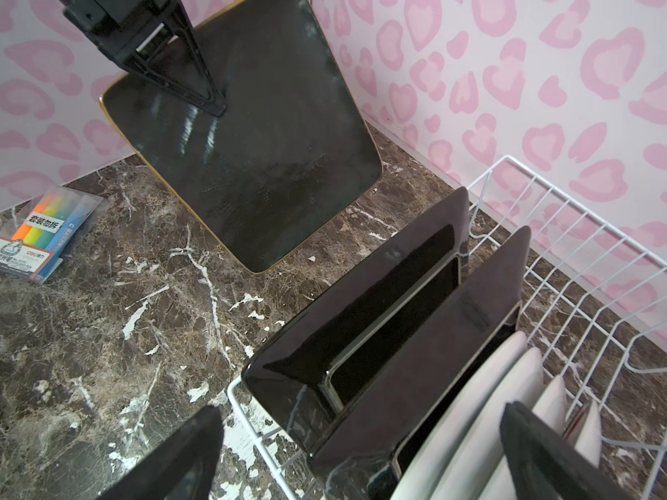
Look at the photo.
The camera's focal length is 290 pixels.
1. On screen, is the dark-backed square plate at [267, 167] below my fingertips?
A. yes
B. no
B
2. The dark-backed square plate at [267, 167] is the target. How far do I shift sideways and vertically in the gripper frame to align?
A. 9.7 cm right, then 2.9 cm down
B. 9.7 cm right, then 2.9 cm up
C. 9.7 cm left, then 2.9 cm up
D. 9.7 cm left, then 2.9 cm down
C
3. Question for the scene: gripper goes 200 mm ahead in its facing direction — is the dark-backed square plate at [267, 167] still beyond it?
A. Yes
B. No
A
